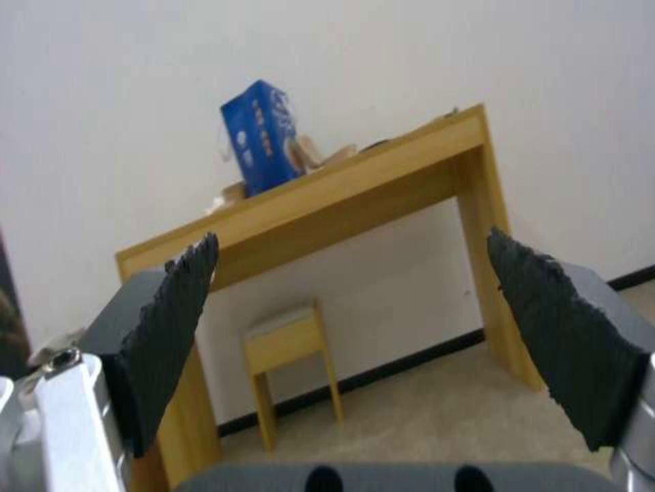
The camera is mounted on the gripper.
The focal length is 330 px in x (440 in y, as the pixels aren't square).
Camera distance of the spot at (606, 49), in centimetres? 149.5 centimetres
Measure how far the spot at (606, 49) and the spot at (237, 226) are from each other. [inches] 67.9 inches
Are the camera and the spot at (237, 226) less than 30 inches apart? no
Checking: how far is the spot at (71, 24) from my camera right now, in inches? 65.5 inches
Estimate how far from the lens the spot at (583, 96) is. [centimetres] 151.3 centimetres
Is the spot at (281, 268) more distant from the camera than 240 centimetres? no
